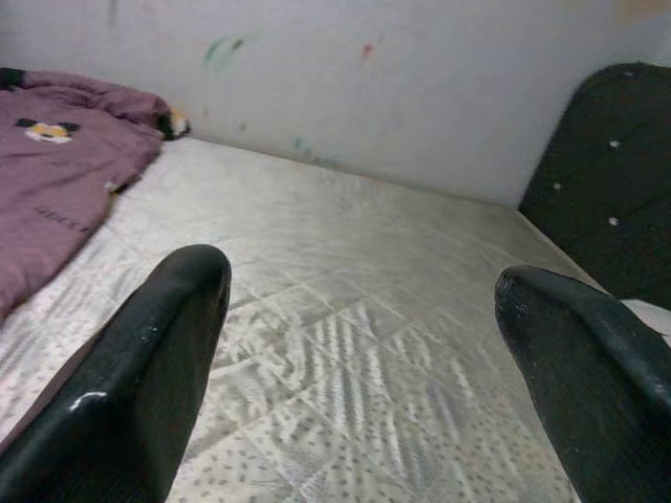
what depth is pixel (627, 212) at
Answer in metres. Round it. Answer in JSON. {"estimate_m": 1.10}
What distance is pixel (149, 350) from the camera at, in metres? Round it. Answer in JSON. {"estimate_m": 0.06}
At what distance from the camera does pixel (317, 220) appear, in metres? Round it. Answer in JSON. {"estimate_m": 1.01}
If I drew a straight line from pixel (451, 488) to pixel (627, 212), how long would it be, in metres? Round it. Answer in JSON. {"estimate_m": 0.95}
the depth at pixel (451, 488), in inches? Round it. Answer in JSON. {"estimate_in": 20}
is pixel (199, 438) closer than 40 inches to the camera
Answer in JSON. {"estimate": true}
